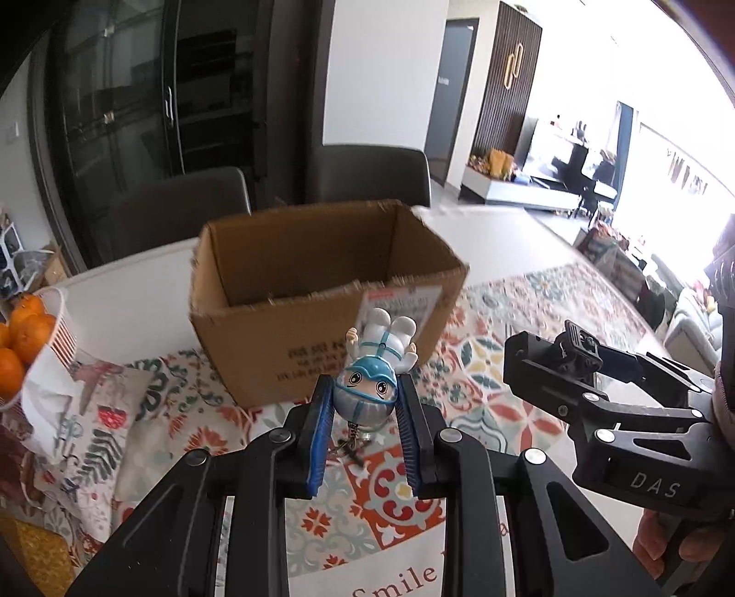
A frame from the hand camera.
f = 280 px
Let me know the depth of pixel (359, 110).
114.3 cm
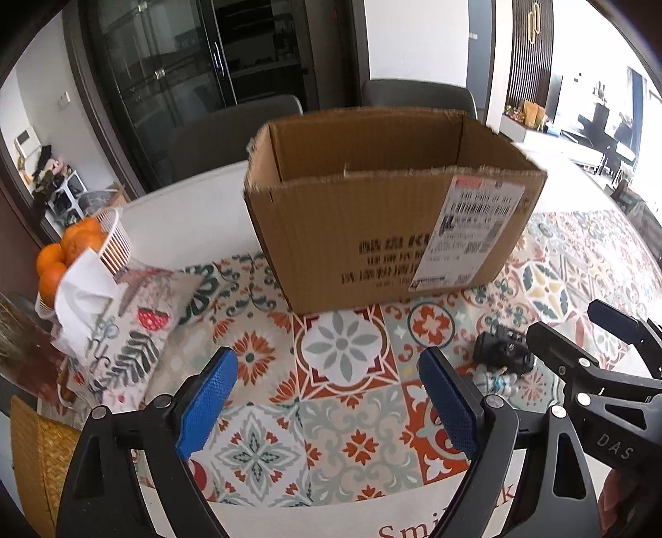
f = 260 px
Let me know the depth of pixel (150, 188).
135.1 cm
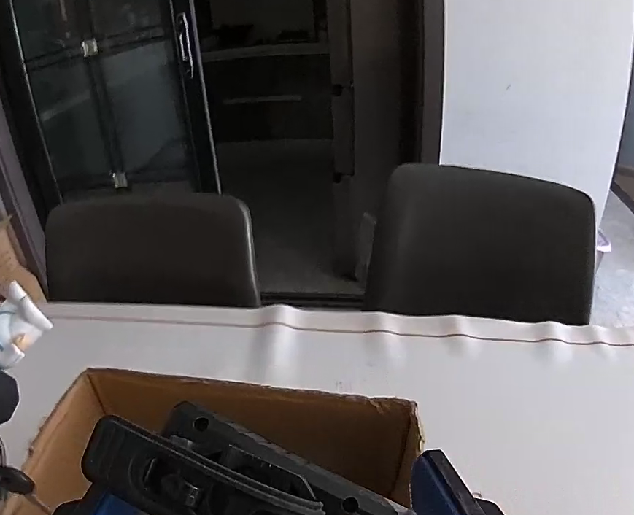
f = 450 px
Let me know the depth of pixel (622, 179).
308.9 cm
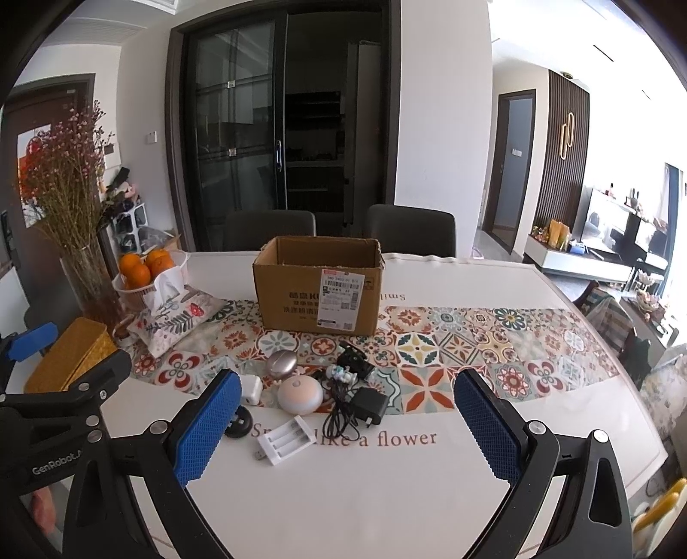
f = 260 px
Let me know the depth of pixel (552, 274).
228.3 cm
